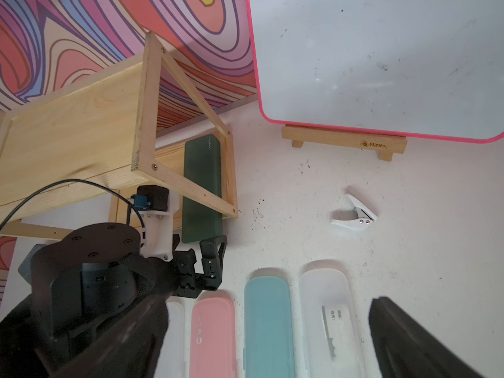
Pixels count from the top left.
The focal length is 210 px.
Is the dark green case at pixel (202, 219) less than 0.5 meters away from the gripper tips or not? Yes.
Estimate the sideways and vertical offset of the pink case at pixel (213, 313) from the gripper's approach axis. The in-plane displacement from the gripper axis to the pink case at pixel (213, 313) amounts to 0.101 meters to the left and 0.249 meters down.
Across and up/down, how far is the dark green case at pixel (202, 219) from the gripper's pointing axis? The sideways and vertical offset from the gripper's axis to the dark green case at pixel (202, 219) is 0.125 meters to the left and 0.127 meters down.
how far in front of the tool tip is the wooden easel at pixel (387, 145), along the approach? 0.250 meters ahead.
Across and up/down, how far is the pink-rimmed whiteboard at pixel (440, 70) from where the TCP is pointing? 0.203 meters to the right and 0.093 meters up, roughly.
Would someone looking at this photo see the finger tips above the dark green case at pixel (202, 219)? No.
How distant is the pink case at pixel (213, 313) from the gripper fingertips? I'd put it at 0.318 meters.
